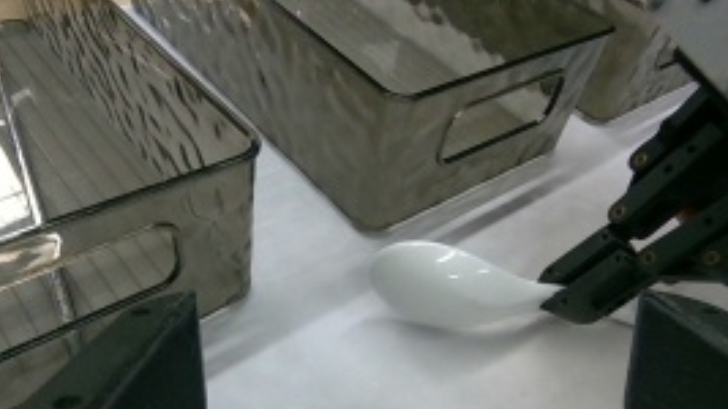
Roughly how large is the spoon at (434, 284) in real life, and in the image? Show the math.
Actual size: about 7.1 cm
Edge pixels: (371, 266), (533, 313)
Size in pixels = sqrt((533 - 371)^2 + (313 - 266)^2) = 169 px
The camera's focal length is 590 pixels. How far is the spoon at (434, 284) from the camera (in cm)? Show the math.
Depth = focal length * actual size / size in pixels = 590 * 7.1 / 169 = 24.8 cm
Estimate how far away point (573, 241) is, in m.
0.304
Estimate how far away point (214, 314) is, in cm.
24.2
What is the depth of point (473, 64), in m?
0.378
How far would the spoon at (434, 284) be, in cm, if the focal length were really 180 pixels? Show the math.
Depth = focal length * actual size / size in pixels = 180 * 7.1 / 169 = 7.6 cm
